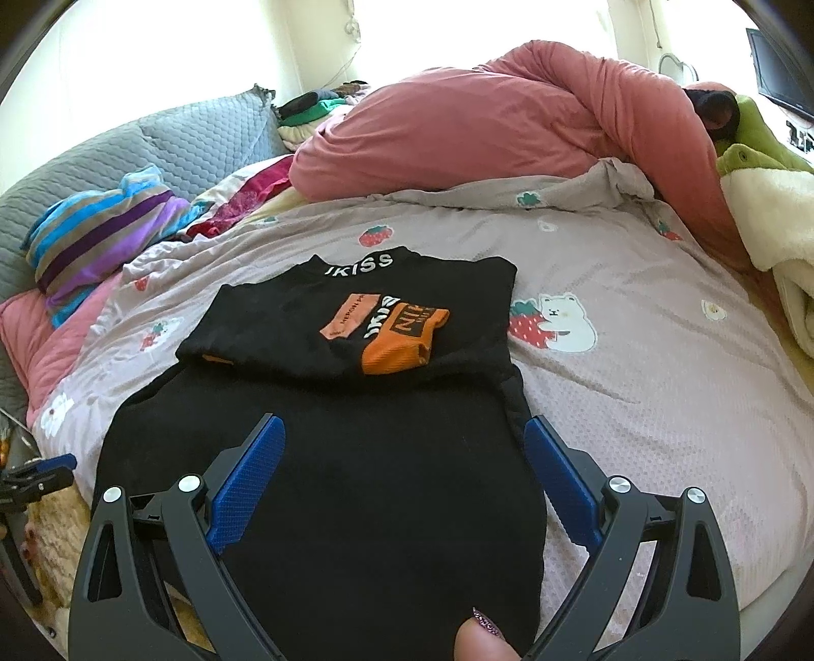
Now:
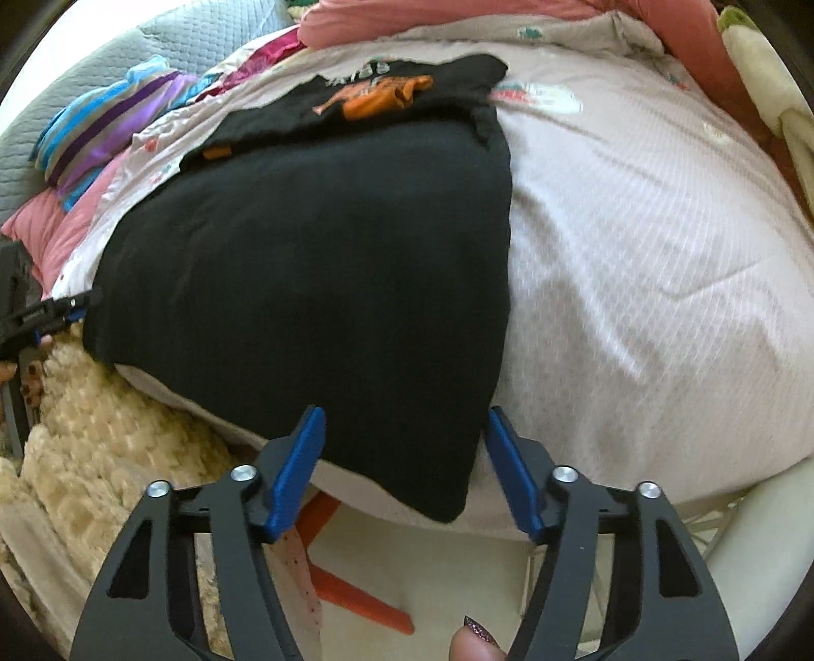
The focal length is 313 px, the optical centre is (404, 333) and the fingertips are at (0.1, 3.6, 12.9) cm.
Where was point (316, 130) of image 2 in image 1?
[331, 384]
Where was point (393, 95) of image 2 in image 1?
[416, 352]
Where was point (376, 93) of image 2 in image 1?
[396, 339]
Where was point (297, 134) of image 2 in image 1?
[310, 382]
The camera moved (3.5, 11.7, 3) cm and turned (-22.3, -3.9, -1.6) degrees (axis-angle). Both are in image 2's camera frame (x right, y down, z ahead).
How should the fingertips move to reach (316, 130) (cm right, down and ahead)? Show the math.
In image 1: (331, 384)
Lens distortion: too large to triangulate
Depth ≈ 22.3 cm
Right of the camera ≈ -7.7 cm
Down from the camera ≈ -17.7 cm
From the fingertips = (right, down, depth) - fingertips = (-7.7, -17.7, 22.3) - (0.1, 3.6, 12.9) = (-7.8, -21.3, 9.4) cm
If I closed now, would that point be between the fingertips? no
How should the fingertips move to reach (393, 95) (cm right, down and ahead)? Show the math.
In image 1: (416, 352)
Lens distortion: too large to triangulate
Depth ≈ 19.9 cm
Right of the camera ≈ -0.9 cm
Down from the camera ≈ -19.3 cm
From the fingertips = (right, down, depth) - fingertips = (-0.9, -19.3, 19.9) - (0.1, 3.6, 12.9) = (-1.0, -22.9, 7.0) cm
If I closed now, would that point be between the fingertips? no
